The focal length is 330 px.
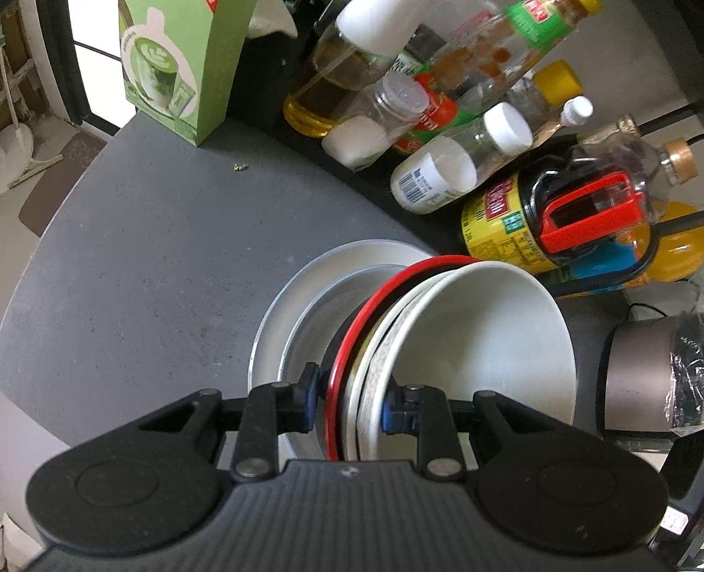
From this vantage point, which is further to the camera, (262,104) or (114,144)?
(262,104)

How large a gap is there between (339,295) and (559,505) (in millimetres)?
184

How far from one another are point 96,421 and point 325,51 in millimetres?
306

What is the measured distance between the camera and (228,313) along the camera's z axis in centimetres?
22.3

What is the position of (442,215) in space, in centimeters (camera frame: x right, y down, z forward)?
(9.2, -7.8, 30.9)

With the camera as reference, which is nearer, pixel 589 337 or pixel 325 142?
pixel 325 142

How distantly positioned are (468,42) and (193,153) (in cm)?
22.5

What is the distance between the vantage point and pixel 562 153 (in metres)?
0.215

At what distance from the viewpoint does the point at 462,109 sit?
8.48 inches

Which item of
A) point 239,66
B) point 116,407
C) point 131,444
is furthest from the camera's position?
point 239,66

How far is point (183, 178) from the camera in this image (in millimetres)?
218

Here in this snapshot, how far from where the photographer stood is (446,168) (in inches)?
9.44

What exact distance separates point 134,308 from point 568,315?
55.3 cm

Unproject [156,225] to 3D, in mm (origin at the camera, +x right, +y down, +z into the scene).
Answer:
(-142, -50, 206)

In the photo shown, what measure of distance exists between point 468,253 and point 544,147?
5.12 inches

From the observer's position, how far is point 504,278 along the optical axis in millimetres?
159

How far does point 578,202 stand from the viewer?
0.209 metres

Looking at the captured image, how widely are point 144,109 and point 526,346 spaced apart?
33.8cm

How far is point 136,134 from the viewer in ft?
0.660

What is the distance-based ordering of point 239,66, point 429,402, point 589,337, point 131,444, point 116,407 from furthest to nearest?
point 589,337 → point 239,66 → point 116,407 → point 429,402 → point 131,444

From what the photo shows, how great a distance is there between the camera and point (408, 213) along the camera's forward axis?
28.9 cm

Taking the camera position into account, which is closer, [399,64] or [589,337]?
[399,64]

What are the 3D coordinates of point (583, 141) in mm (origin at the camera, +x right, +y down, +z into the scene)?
(229, -150, 233)
